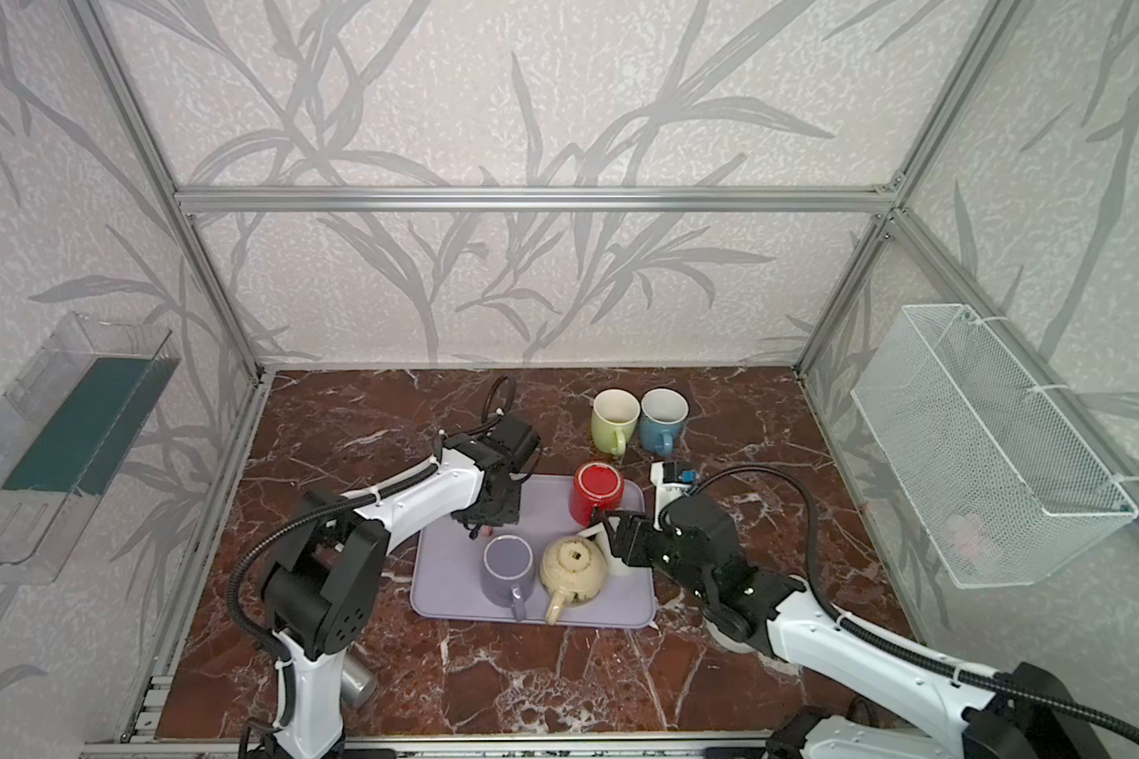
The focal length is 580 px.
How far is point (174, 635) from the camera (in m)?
0.900
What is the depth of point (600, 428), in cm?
102.7
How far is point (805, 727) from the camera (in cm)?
66.2
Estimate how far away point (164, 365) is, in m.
0.760
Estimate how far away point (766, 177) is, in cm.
96.7
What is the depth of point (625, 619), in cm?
88.9
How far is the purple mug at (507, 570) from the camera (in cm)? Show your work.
Real span: about 10.5 cm
Edge pixels: (507, 533), (507, 606)
Apparent span = 606 - 533 = 73 px
Distance from the camera = focal length * real span / apparent span = 580 * 10.5 / 73 = 83.4 cm
